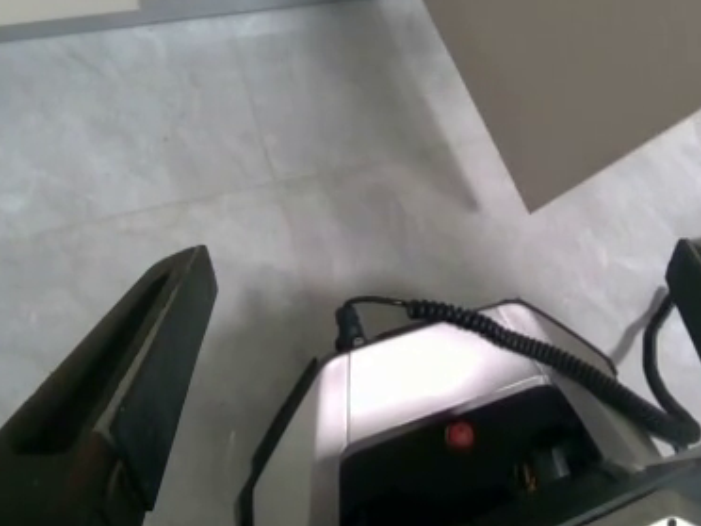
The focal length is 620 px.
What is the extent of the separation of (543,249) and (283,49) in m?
0.516

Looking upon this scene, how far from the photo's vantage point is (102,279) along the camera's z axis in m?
0.829

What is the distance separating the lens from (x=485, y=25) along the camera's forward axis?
792mm

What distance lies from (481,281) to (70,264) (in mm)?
584

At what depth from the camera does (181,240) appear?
2.795 feet

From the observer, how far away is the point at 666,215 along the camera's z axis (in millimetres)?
1062

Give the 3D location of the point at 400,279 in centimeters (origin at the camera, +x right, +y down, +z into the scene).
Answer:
(7.4, 2.6, 92.9)

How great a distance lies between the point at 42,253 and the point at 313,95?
43.9 centimetres

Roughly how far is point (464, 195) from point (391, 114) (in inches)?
6.76

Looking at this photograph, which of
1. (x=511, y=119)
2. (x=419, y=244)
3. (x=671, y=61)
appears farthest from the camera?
(x=419, y=244)

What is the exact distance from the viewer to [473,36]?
0.819m

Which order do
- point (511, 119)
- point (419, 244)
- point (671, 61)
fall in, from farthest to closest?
point (419, 244)
point (511, 119)
point (671, 61)

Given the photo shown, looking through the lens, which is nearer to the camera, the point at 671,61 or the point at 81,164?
the point at 671,61

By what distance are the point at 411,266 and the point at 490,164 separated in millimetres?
221

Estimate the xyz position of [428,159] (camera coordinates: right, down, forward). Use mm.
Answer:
(122, -163, 976)

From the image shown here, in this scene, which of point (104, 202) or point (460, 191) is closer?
point (104, 202)

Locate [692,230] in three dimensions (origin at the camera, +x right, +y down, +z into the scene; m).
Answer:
(0.609, -0.058, 1.058)

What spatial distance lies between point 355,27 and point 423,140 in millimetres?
209

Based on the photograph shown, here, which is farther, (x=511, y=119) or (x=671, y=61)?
(x=511, y=119)

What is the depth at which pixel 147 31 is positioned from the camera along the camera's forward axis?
0.921 meters

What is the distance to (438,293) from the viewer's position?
93.5 cm

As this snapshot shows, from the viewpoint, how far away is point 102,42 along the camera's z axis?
90.2 centimetres

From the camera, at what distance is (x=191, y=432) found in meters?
0.812
